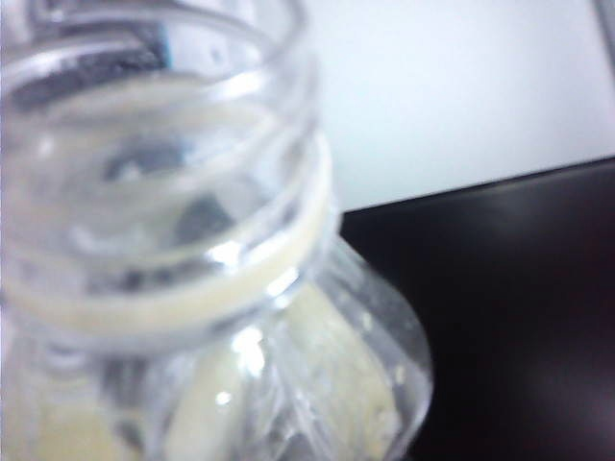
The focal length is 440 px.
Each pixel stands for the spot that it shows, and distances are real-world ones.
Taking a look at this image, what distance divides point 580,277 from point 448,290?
0.06 meters

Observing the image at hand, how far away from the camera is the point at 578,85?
319 mm

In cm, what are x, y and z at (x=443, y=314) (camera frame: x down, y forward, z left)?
(4.1, 21.1, -6.3)

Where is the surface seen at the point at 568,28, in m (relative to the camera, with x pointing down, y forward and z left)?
(-0.150, 0.326, -0.190)

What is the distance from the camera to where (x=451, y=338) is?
0.686 ft

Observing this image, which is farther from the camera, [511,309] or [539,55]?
[539,55]

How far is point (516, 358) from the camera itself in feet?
0.66

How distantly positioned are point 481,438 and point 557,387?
41mm

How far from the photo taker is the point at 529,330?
202 millimetres

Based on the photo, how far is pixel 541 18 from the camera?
33.0cm

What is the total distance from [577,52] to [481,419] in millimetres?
274

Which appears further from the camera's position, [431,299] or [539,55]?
[539,55]

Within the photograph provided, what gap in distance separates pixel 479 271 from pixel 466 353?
0.130ft

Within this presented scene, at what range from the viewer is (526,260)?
20.6 centimetres

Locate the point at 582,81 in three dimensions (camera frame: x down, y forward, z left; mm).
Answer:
(-108, 319, -196)

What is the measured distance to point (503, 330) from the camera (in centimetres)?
20.5

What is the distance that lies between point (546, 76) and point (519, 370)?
0.23 metres

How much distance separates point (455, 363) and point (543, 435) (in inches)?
1.83

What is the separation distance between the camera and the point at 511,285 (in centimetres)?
20.6

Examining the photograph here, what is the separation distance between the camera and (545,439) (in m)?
0.19

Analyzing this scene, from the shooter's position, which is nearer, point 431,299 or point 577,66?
point 431,299
